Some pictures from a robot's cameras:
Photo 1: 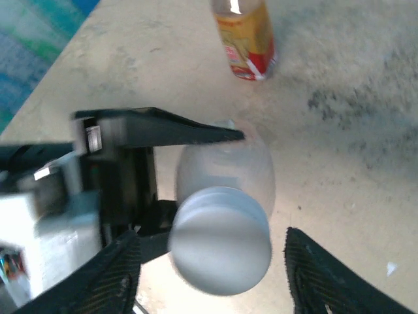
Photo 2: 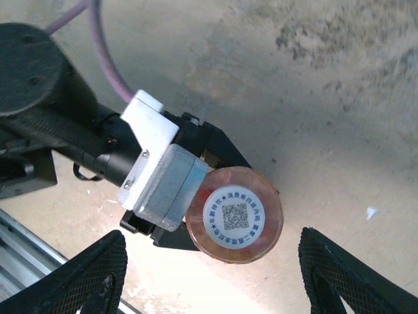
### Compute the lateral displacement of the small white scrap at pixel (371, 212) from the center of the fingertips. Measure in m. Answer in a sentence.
The arm's lateral step to align the jaws with the small white scrap at pixel (371, 212) is 0.17 metres right.

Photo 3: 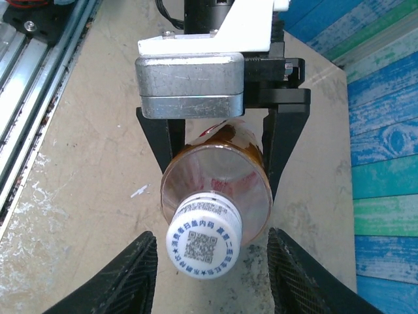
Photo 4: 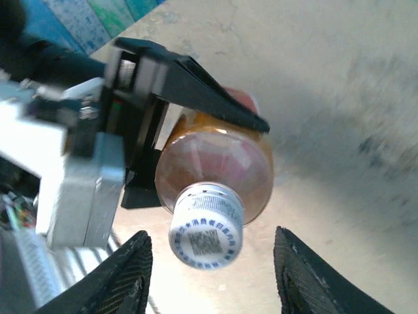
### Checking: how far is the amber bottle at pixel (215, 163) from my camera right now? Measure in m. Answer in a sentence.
Along the camera's viewing axis, the amber bottle at pixel (215, 163) is 0.13 metres out.

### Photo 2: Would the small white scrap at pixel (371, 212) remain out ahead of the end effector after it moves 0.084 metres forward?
yes

